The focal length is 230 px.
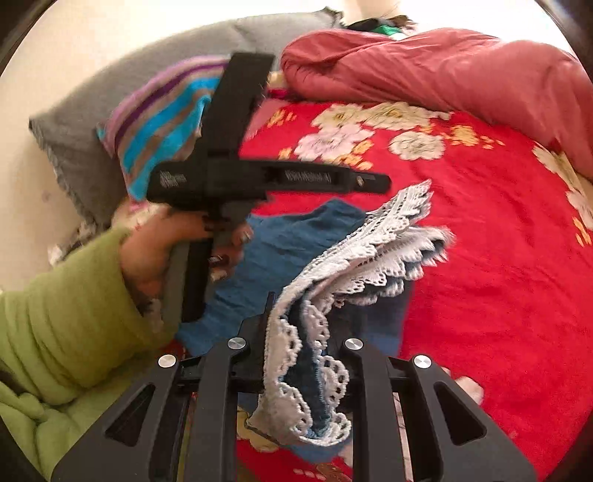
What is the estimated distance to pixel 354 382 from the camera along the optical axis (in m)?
0.07

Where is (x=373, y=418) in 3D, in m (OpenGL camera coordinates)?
(0.021, -0.047, -0.045)

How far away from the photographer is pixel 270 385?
66mm

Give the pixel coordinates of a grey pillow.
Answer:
(111, 93)

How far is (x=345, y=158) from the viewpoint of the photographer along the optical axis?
0.37 m

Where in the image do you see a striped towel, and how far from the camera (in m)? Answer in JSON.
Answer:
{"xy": [159, 126], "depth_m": 0.511}

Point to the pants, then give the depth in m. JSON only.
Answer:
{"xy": [293, 245], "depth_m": 0.253}

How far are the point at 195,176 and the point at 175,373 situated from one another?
0.10 meters

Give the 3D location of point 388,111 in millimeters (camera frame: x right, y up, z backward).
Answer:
(228, 319, -447)

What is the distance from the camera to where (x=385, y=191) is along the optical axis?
179mm

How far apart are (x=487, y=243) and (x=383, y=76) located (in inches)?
20.76

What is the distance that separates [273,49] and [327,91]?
0.69 m

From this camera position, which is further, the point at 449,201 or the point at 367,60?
the point at 367,60

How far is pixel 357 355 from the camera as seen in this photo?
7.4 centimetres

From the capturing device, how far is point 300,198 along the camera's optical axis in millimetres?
328

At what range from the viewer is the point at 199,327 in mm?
215

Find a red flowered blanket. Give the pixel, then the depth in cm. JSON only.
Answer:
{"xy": [482, 237], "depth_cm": 18.9}

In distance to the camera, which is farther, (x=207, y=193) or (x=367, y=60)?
(x=367, y=60)

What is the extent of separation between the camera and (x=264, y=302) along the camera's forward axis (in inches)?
8.54

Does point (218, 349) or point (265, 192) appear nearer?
point (218, 349)

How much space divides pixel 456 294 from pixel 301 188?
6.58 inches
